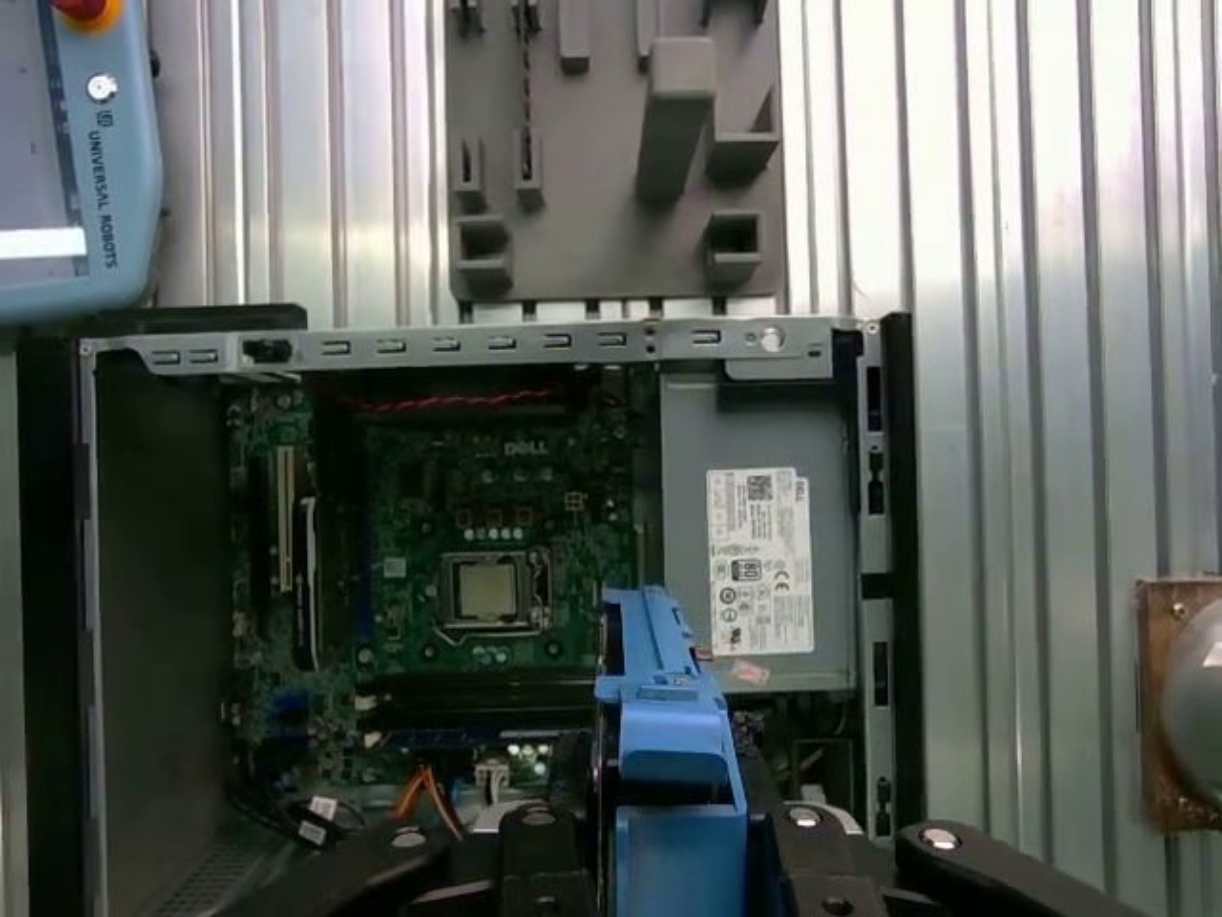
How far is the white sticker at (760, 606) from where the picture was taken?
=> approx. 31.5 cm
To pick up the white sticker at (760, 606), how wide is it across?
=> approx. 4.1 cm
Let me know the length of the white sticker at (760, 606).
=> approx. 7.7 cm
